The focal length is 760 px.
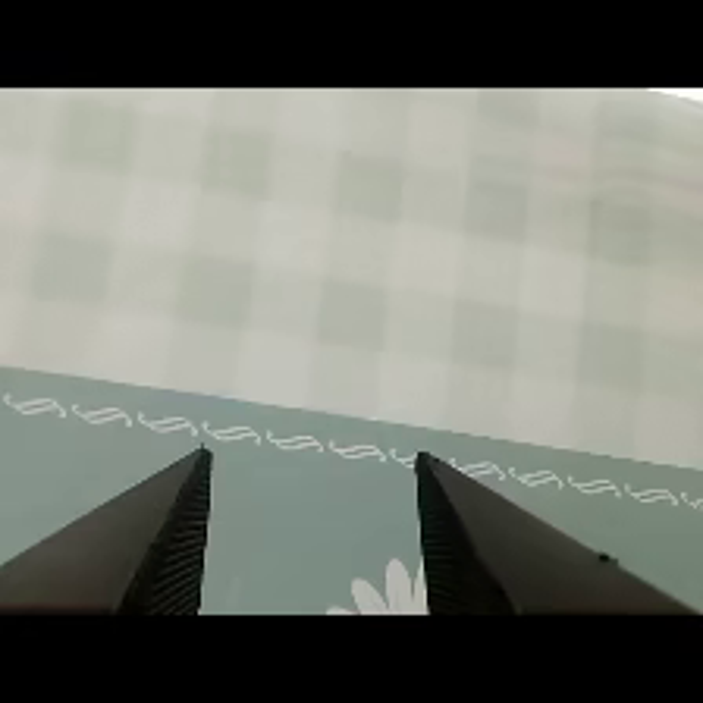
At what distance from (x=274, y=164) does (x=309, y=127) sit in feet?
0.10

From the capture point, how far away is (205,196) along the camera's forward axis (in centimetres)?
42.5

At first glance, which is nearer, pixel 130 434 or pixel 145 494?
pixel 145 494

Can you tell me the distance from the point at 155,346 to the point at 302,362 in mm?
80

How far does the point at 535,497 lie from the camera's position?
16.66 inches

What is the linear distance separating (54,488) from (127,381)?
6.6cm

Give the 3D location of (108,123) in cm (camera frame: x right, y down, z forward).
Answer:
(-12.3, -13.5, 42.4)

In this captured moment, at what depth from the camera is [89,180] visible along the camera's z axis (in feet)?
1.37

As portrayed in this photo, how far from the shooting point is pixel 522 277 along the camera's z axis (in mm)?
443

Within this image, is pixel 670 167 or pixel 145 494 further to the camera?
pixel 670 167

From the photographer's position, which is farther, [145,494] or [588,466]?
[588,466]

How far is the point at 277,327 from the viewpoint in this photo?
41.8 centimetres

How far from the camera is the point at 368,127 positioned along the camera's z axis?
444mm

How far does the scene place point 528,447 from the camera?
0.43 metres

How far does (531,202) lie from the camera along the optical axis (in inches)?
17.76

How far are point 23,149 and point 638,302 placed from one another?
36.5 centimetres

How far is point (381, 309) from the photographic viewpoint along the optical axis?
428mm

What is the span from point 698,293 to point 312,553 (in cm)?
27.9

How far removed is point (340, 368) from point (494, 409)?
0.298 feet

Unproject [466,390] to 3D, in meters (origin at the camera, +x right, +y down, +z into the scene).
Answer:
(0.078, 0.015, 0.427)

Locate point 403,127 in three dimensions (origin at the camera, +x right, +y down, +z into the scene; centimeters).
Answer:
(4.5, -14.0, 44.7)
